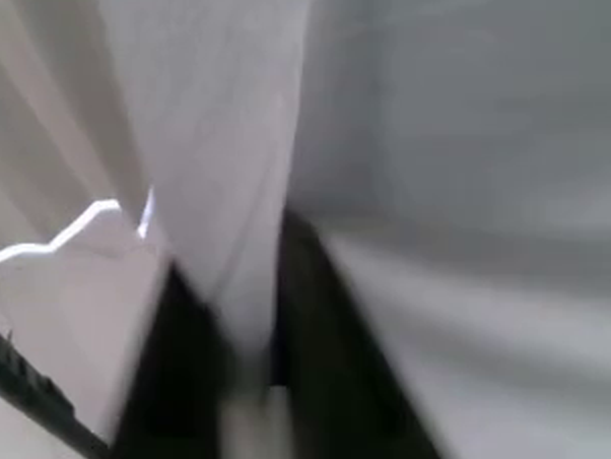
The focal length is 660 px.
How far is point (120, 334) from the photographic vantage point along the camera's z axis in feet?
3.806

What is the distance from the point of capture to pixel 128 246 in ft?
4.198

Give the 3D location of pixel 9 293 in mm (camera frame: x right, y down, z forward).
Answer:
(-598, 130, 1243)

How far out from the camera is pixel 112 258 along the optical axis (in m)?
1.267

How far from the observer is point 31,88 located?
1023mm

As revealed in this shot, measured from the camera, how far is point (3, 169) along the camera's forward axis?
1103 mm

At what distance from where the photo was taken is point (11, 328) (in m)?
1.191

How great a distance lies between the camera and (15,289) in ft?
4.096

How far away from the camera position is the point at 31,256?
50.77 inches

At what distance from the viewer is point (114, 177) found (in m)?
1.211
